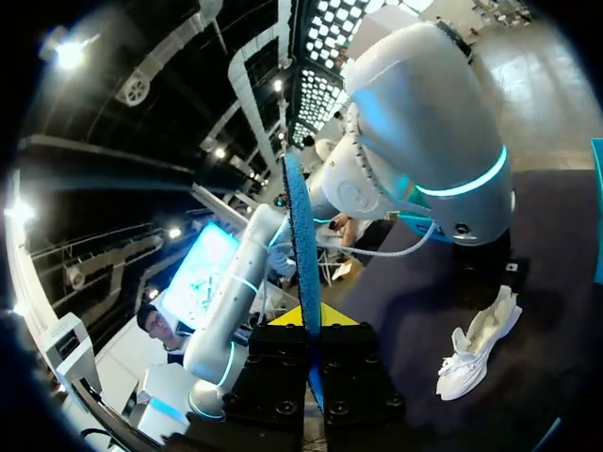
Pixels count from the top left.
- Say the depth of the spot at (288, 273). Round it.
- I'd say 3.4 m.
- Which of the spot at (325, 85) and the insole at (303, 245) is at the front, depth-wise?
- The insole at (303, 245) is nearer.
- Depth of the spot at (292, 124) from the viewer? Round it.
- The spot at (292, 124) sits about 7.4 m away.
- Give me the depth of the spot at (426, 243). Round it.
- About 0.7 m from the camera.
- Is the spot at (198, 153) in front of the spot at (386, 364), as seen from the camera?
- nope
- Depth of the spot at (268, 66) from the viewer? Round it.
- About 4.7 m.
